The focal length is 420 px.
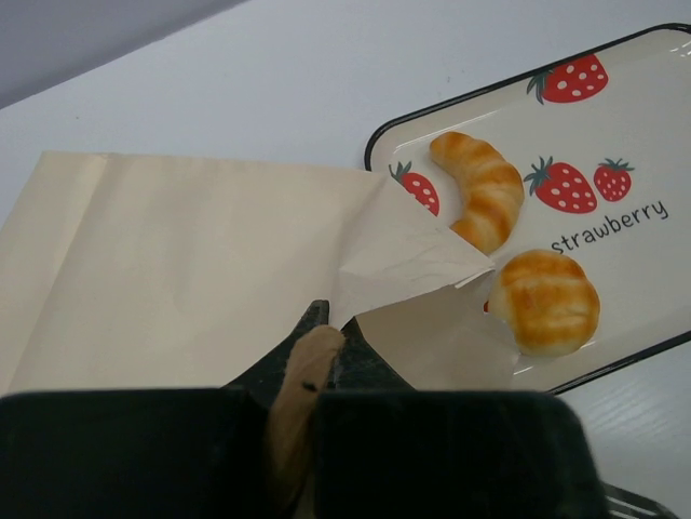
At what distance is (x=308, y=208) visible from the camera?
1.185 feet

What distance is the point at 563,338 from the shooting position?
0.967 feet

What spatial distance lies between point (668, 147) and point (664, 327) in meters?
0.17

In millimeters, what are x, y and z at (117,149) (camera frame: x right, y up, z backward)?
(-225, 112, -407)

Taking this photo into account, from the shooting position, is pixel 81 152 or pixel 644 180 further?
pixel 81 152

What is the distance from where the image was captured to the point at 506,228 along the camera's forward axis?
0.33 m

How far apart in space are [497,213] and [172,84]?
0.34 m

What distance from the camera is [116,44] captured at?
1.436 ft

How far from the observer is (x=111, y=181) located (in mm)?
387

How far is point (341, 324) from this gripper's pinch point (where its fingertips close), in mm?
29

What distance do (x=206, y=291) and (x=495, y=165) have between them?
25.1cm

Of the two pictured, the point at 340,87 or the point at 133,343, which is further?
the point at 340,87

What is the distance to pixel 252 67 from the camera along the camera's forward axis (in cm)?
42.7

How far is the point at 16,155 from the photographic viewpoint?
0.41 meters

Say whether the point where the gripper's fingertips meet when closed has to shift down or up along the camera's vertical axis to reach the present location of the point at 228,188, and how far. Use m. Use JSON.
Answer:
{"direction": "up", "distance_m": 0.084}

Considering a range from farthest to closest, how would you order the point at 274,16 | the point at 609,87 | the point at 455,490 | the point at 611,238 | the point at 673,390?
the point at 274,16, the point at 609,87, the point at 611,238, the point at 673,390, the point at 455,490

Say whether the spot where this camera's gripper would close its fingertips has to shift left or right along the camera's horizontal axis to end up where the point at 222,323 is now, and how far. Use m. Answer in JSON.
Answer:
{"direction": "left", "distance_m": 0.092}

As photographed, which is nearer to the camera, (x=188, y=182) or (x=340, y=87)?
(x=188, y=182)

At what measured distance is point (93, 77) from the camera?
17.06 inches

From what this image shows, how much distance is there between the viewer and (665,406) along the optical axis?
1.043 feet

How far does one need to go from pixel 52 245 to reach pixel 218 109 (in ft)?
0.64

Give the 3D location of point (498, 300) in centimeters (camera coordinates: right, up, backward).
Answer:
(11.3, -2.6, -31.9)

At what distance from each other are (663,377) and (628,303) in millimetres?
61

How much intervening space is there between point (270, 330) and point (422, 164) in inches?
7.80

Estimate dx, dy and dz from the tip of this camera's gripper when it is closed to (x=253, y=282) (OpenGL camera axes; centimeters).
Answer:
(-7.0, 0.3, -18.8)

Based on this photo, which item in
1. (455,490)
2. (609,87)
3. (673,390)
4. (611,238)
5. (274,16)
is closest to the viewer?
(455,490)

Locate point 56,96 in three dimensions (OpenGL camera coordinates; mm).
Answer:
(-299, 173, -428)
